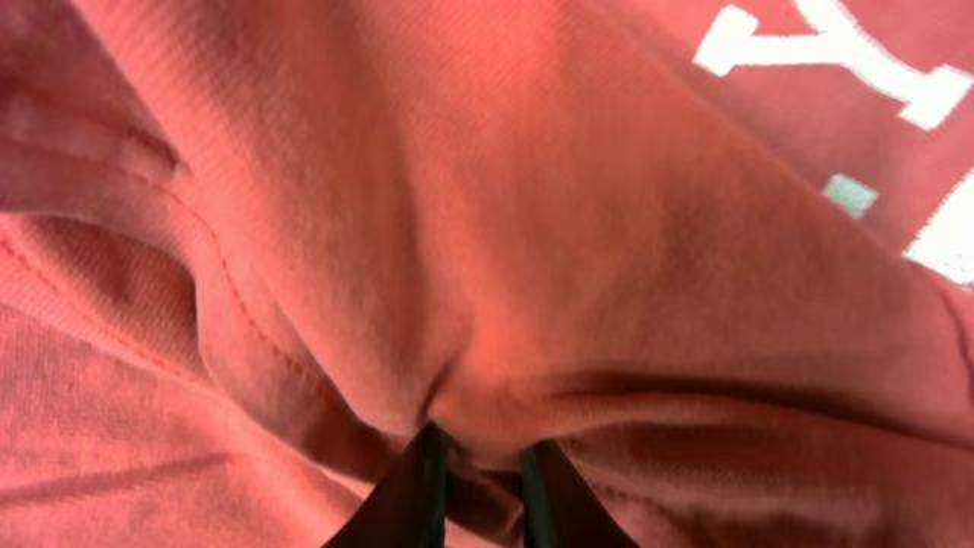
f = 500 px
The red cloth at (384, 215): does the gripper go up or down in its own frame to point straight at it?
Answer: up
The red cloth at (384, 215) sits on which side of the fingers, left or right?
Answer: left
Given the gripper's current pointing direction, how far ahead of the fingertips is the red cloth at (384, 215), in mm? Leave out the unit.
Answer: 14
